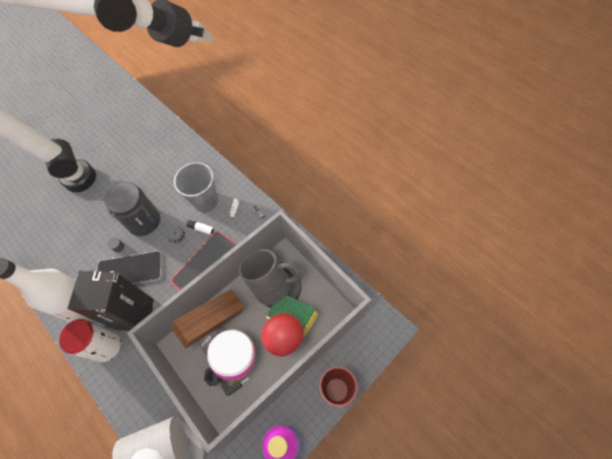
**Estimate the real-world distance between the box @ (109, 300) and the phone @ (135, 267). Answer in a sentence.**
The Euclidean distance from the box @ (109, 300) to the phone @ (135, 267) measures 22.2 cm.

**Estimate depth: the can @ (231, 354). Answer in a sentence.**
The distance between the camera and the can @ (231, 354) comes out to 71.8 cm.

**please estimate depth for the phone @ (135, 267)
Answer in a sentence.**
The range from the camera to the phone @ (135, 267) is 91.5 cm.

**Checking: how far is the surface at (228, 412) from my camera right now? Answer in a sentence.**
The distance between the lens and the surface at (228, 412) is 78.1 cm.

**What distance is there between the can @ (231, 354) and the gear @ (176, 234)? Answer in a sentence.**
The Euclidean distance from the can @ (231, 354) to the gear @ (176, 234) measures 35.2 cm.

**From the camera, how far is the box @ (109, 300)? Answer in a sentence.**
In this image, the depth of the box @ (109, 300) is roughly 70.2 cm.

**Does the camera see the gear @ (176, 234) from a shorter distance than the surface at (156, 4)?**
No

